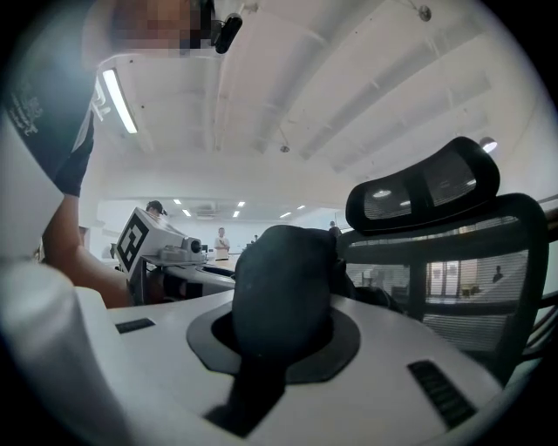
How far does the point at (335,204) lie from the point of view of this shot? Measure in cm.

Estimated at 454 cm.

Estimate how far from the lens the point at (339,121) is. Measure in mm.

2525 mm, roughly.

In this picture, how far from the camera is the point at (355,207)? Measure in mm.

The camera is 326 mm from the point at (355,207).

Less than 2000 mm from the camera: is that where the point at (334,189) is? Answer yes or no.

No

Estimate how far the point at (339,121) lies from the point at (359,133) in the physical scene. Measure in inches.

Best guess: 29 in.

